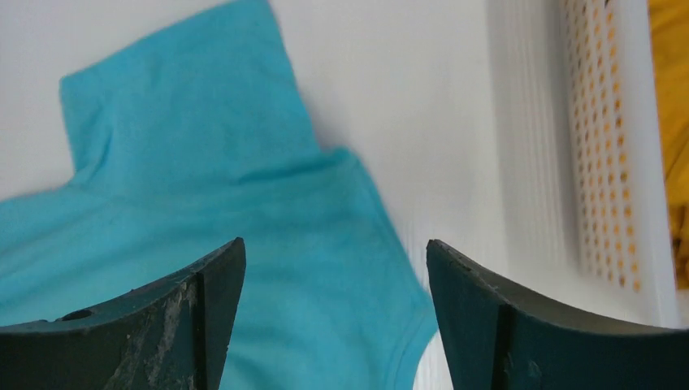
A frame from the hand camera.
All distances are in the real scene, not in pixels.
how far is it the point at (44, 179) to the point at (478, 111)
332 mm
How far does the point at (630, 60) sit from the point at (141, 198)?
317 mm
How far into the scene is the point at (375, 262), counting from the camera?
266 mm
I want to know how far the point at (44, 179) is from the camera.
256 mm
